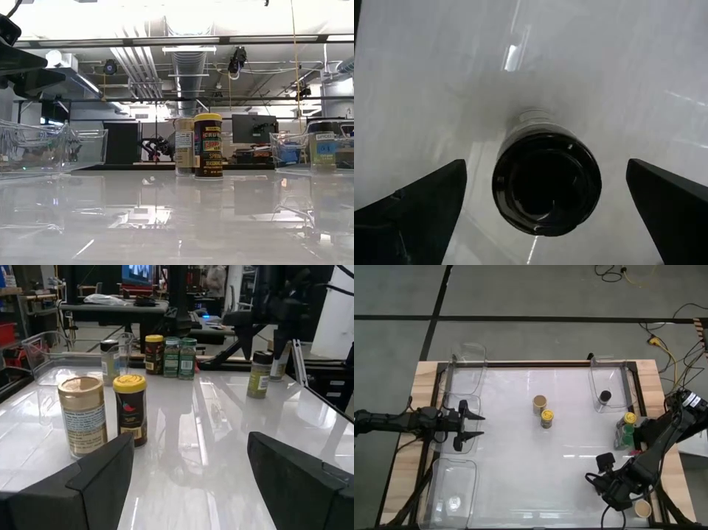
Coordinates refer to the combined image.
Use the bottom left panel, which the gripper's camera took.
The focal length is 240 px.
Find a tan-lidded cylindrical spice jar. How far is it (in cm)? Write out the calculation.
Pixel: (82, 415)
Edges: (63, 419), (105, 413)
Size in pixels = √((105 - 63)² + (419 - 413)²) = 42 px
Actual size ≈ 5.5 cm
Depth = focal length · actual size / size in pixels = 240 · 5.5 / 42 = 31.4 cm
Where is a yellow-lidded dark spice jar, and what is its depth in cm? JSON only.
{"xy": [129, 410], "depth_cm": 34.9}
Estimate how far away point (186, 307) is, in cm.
69.7
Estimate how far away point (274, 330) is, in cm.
54.1
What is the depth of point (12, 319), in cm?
311.9
